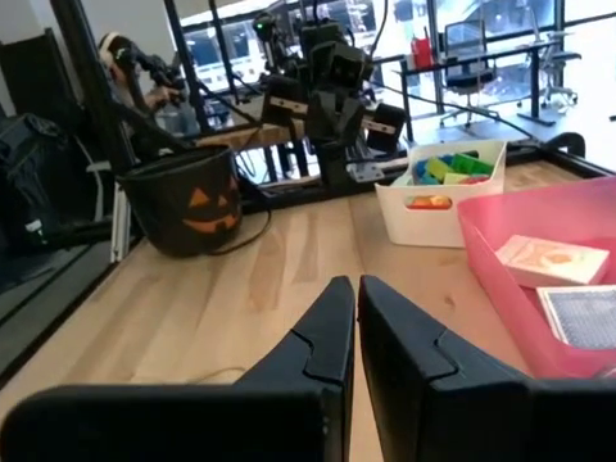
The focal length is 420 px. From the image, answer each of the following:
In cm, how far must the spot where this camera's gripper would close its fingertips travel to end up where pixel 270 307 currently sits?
35.9

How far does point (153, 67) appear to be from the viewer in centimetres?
201.1

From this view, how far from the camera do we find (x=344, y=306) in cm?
8.6

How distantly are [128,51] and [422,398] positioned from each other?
2.165 meters

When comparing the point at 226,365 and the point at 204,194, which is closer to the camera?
the point at 226,365

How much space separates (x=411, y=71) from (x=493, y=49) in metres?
1.118

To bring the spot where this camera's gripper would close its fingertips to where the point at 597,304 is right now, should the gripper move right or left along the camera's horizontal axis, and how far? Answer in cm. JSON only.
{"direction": "right", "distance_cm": 21.3}

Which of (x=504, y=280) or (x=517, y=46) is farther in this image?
(x=517, y=46)

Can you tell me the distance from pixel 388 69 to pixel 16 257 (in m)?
4.258

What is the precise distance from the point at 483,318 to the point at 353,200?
38.1cm

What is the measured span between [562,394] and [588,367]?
0.240 meters

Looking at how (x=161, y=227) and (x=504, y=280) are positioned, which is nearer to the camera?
(x=504, y=280)

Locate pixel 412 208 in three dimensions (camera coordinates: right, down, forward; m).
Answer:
(0.124, -0.027, 0.491)

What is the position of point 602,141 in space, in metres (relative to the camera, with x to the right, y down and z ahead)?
(2.471, -0.748, 3.387)

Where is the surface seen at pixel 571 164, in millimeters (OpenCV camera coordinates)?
(416, -104, 639)

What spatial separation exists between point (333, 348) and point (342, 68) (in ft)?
1.748

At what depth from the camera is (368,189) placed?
740mm

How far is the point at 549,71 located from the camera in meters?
4.601

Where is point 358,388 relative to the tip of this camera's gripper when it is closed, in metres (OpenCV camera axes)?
(0.025, 0.104, 0.215)

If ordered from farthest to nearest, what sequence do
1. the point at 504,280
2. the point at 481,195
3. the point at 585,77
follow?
the point at 585,77
the point at 481,195
the point at 504,280

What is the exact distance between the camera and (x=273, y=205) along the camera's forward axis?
2.473 ft

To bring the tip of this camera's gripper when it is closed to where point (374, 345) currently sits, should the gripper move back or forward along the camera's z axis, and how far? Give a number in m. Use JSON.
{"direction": "back", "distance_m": 0.022}

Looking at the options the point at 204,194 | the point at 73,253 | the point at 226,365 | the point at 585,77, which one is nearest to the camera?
the point at 226,365

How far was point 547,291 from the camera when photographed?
0.346 meters

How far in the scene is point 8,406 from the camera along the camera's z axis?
0.391 meters

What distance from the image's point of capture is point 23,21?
3.788 meters

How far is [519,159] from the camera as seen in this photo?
28.32 inches
